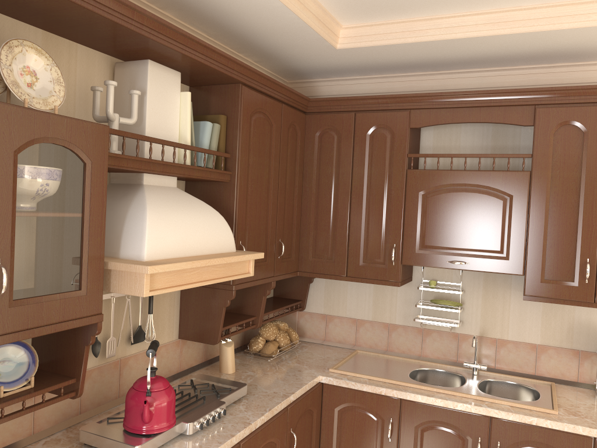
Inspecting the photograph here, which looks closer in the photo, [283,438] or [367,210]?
[283,438]

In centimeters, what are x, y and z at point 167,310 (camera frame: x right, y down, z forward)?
(-61, 40, 243)

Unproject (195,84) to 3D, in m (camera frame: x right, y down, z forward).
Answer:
(-0.49, -0.66, 2.44)

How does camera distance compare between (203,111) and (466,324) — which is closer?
(203,111)

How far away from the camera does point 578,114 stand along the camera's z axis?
7.92ft

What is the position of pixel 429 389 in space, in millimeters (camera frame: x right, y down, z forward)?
(632, 798, 2497)

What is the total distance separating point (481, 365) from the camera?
9.04 ft

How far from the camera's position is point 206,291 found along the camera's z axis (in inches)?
96.2

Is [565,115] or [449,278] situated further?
[449,278]

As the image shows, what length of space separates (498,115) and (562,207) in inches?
21.4

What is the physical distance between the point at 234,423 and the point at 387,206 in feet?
4.55

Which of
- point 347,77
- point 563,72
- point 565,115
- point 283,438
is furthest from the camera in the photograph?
point 347,77

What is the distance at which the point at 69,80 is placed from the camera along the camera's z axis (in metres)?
1.85

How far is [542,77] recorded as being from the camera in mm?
2736

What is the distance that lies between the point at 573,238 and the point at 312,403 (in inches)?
58.1

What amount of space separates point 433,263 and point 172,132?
57.8 inches

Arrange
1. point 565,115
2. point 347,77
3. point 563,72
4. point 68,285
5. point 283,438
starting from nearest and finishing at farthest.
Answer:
1. point 68,285
2. point 283,438
3. point 565,115
4. point 563,72
5. point 347,77

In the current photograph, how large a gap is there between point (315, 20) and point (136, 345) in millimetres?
1646

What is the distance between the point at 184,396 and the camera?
2.10 metres

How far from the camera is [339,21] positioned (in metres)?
2.52

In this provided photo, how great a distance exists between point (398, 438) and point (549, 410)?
692mm

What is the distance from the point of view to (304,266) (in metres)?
3.00

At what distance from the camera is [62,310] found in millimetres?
1510
